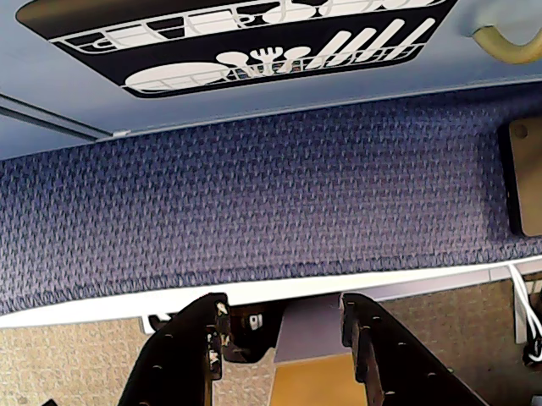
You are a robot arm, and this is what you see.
**Looking at this photo, what's the depth of the surface at x=57, y=195? No need to be exact.**
I'd estimate 0.33 m.

**How far is the surface at x=349, y=170 from the surface at x=57, y=195? No need to be exact.**
Around 0.18 m.

**What's the depth of the surface at x=494, y=238 in this frame? No need to be exact.**
The camera is 0.33 m from the surface at x=494, y=238.

**camera-to-surface at x=349, y=170 minus camera-to-surface at x=183, y=77? No need to be exact.**
About 0.09 m.

**What's the camera's distance to the surface at x=14, y=148? No need to be exact.**
Around 0.31 m.

**How far is the surface at x=395, y=172 from the surface at x=494, y=238? No need to be exact.**
About 0.07 m, straight-line.

